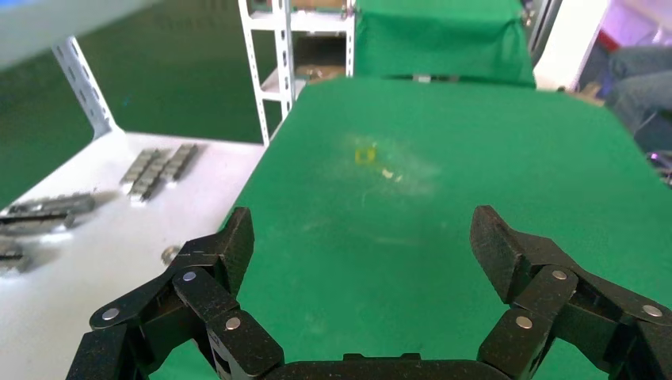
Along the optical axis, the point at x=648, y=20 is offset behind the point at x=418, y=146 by 244 cm.
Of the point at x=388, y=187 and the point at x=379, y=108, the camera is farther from the point at x=379, y=108.
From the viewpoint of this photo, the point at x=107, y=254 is 53 cm away.
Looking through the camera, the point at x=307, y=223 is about 45 cm away.
